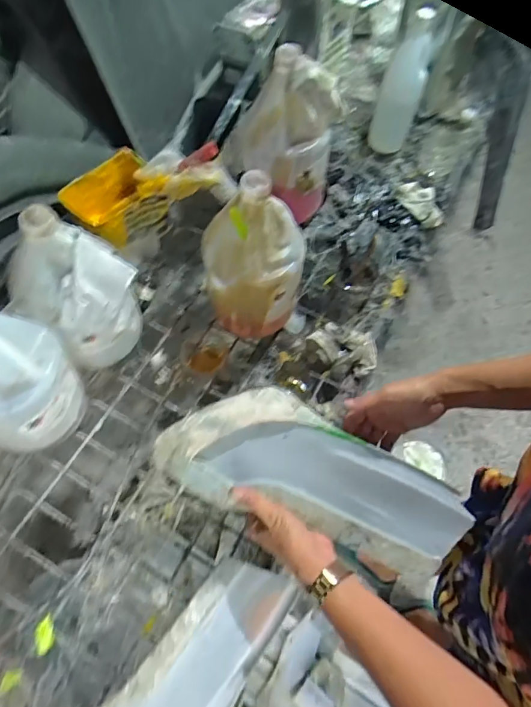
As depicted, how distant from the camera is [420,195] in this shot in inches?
34.71

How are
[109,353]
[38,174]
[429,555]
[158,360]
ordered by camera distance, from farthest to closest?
[38,174] > [158,360] > [109,353] > [429,555]

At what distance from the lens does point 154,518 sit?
655 millimetres

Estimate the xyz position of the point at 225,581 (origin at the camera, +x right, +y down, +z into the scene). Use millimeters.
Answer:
(-52, 299, 569)

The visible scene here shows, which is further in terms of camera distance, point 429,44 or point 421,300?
point 421,300

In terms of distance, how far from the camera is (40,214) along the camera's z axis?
51.4 cm

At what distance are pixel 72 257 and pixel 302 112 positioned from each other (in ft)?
1.449

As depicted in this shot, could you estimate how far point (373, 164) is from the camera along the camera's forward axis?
98.9cm

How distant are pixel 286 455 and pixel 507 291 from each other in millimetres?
1674

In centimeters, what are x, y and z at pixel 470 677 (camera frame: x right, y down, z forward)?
(17.1, 27.1, 36.2)

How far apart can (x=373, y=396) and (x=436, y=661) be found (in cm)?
27.9

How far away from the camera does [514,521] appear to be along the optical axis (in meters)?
0.452

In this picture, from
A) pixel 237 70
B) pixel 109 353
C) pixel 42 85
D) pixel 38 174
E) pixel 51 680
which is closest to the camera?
pixel 51 680

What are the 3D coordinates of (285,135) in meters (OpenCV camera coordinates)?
(0.034, -0.375, 0.749)

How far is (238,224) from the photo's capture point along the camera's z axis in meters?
0.575

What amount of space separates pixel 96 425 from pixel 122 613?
281 mm

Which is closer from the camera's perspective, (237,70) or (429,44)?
(429,44)

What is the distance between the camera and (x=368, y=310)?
2.674ft

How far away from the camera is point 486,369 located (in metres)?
0.535

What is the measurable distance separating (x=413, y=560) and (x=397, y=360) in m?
1.174

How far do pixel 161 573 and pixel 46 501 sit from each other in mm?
202

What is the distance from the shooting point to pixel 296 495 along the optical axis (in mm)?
517
